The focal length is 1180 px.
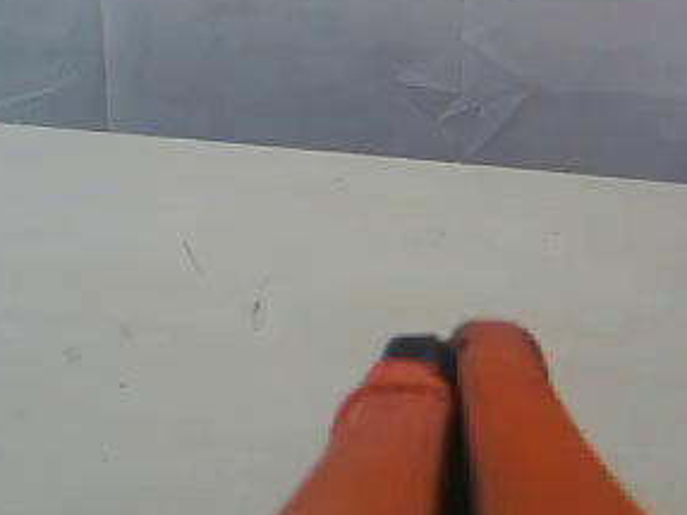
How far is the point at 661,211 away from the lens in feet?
2.19

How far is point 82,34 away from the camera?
2.737 feet

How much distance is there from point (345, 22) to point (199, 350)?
0.34 meters

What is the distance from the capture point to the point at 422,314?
561 mm

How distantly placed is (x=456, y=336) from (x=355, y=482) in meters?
0.46

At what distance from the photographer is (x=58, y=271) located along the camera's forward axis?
0.58 meters

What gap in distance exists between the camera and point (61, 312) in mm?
552

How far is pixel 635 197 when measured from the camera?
68.2 centimetres

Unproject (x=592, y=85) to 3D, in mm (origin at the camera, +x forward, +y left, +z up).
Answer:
(798, -172, 118)

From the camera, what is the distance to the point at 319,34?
0.81 meters

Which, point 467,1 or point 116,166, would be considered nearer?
point 116,166

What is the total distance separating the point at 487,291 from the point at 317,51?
0.29 m

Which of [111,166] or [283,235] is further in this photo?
[111,166]

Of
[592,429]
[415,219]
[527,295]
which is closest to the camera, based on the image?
[592,429]

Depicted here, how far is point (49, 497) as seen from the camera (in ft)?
1.46

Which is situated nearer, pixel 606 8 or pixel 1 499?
pixel 1 499

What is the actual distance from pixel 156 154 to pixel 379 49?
0.19 meters

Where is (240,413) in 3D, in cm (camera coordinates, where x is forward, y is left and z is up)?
(49.1, 4.0, -6.1)

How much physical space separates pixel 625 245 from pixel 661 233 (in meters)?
0.03

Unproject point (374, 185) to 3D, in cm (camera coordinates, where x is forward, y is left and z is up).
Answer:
(68.0, -1.8, 4.1)

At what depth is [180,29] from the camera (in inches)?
32.31

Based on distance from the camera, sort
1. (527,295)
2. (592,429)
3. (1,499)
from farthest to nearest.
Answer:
(527,295) → (592,429) → (1,499)
